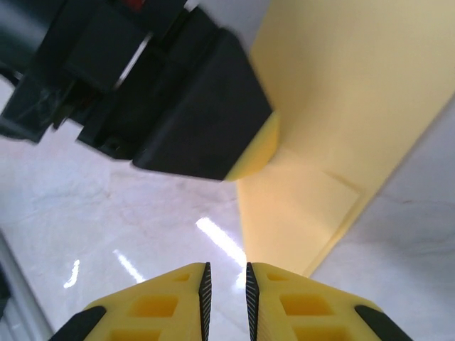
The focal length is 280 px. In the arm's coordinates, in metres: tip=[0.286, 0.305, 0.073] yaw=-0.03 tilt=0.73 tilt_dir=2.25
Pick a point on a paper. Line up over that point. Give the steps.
Paper: at (341, 106)
Spot straight below the gripper: (288, 246)
Gap right in the image ≈ 0.029 m
Gap up in the image ≈ 0.069 m
Image right, in the arm's axes = (cos(yaw), sin(yaw)) = (cos(-0.03), sin(-0.03)) = (1.000, -0.030)
Image up, in the arm's axes = (-sin(yaw), cos(yaw)) = (0.030, 1.000)
Move = gap right × image right + gap up × image up = 0.029 × (1.000, -0.030) + 0.069 × (0.030, 1.000) = (0.031, 0.068) m
Goal = tip + move = (0.286, 0.305) + (0.031, 0.068) = (0.317, 0.373) m
Length of the move = √(0.031² + 0.068²) = 0.075 m
Already lined up (within 0.02 m)? 0.075 ≥ 0.02, so no
